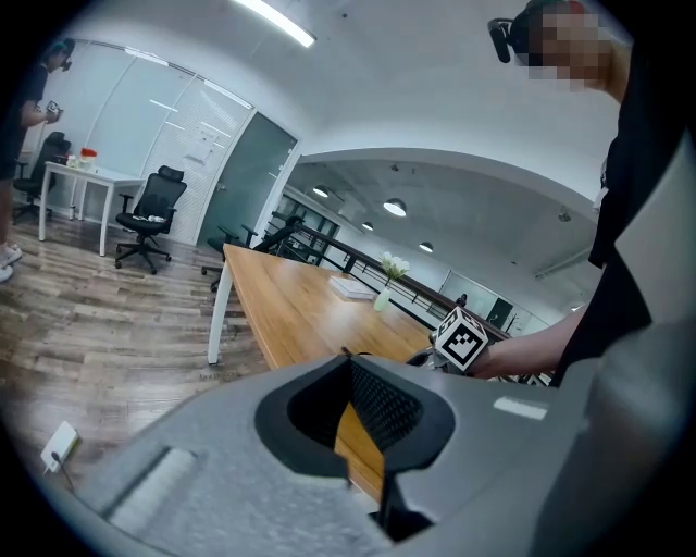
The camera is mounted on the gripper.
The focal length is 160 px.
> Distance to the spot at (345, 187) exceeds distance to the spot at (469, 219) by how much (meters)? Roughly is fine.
Roughly 1.8 m.
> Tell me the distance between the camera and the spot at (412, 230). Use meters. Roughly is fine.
Roughly 5.5 m.
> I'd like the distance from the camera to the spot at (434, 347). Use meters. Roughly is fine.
Roughly 0.3 m.
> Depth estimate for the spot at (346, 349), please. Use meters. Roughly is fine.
Roughly 0.4 m.
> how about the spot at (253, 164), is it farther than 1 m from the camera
Yes.
